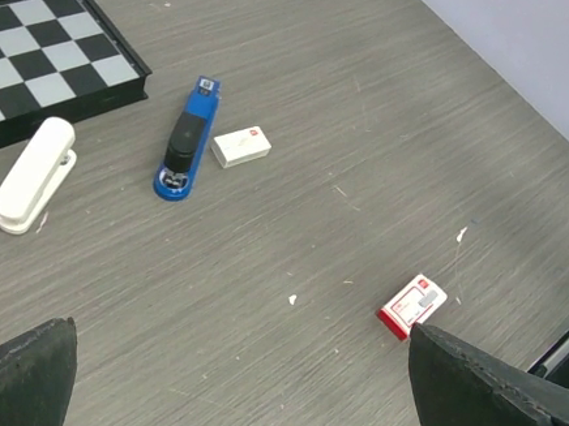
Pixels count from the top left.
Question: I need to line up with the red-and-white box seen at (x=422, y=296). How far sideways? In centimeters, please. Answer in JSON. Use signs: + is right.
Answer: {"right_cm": 17.3}

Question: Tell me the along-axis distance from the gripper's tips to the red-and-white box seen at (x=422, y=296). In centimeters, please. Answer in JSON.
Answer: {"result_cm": 24.9}

